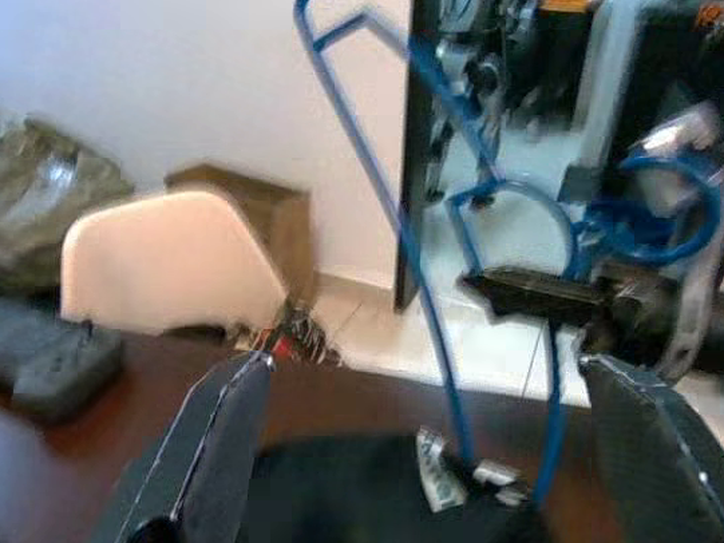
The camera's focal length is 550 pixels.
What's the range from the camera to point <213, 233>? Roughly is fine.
Somewhere near 31 in.
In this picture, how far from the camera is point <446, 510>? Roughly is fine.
12 in or so.
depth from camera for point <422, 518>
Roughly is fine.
Close to 12 in.
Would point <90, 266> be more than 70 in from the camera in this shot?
no
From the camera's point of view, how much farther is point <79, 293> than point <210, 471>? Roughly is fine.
My estimate is 24 in.
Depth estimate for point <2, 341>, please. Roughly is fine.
I'd say 17 in.
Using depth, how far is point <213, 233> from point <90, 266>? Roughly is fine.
That's roughly 6 in.
